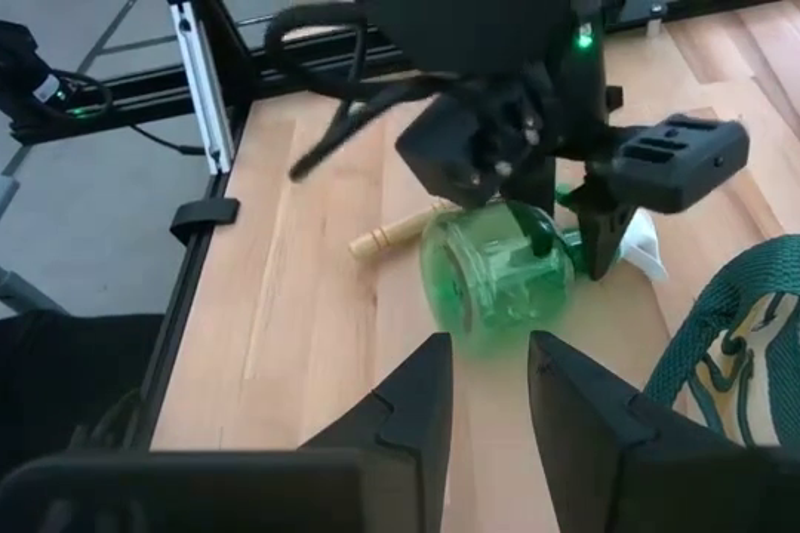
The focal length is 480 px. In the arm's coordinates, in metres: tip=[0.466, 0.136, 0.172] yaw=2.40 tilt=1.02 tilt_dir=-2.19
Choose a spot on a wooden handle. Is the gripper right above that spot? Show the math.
Wooden handle: at (402, 230)
Where the gripper would land: (535, 509)
Error right in the picture ~ -0.077 m
Error up in the picture ~ 0.186 m
Picture right, in the arm's axes = (cos(yaw), sin(yaw)) = (cos(2.40), sin(2.40)) = (-0.737, 0.675)
Picture up, in the arm's axes = (-sin(yaw), cos(yaw)) = (-0.675, -0.737)
Move = error right * picture right + error up * picture up = -0.077 * (-0.737, 0.675) + 0.186 * (-0.675, -0.737) = (-0.069, -0.189) m
Goal = tip + move = (0.466, 0.136) + (-0.069, -0.189) = (0.397, -0.053) m
Distance to move = sqrt((-0.069)**2 + (-0.189)**2) = 0.201 m
Lined up (within 0.02 m)? 0.201 >= 0.02, so no
